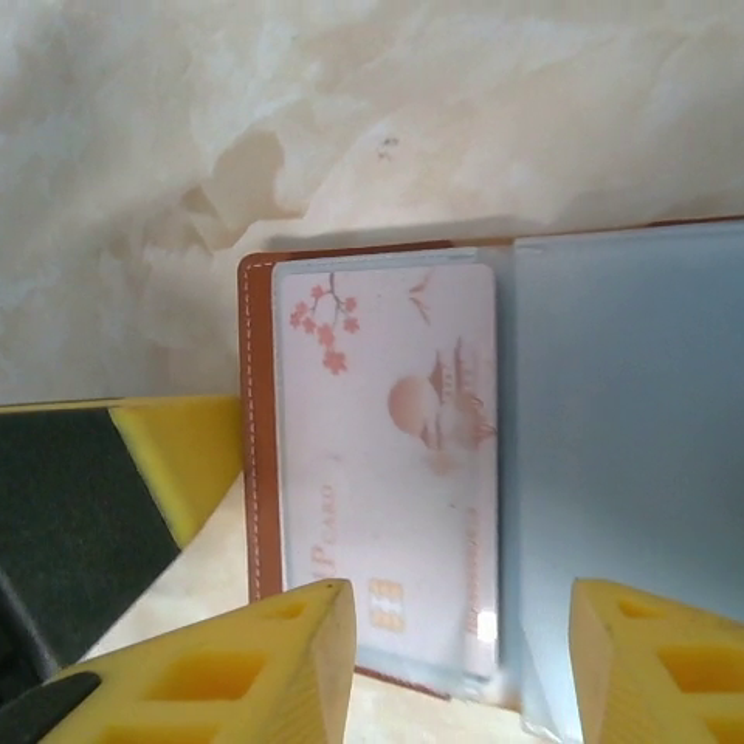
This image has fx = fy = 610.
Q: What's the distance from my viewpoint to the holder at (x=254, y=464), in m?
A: It's 0.152 metres away.
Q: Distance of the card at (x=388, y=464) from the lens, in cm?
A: The card at (x=388, y=464) sits about 13.2 centimetres away.
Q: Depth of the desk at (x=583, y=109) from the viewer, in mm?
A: Its depth is about 120 millimetres.
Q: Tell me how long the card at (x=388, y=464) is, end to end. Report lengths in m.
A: I'd guess 0.095 metres.
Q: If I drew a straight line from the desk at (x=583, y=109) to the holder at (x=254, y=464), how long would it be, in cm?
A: roughly 11.1 centimetres
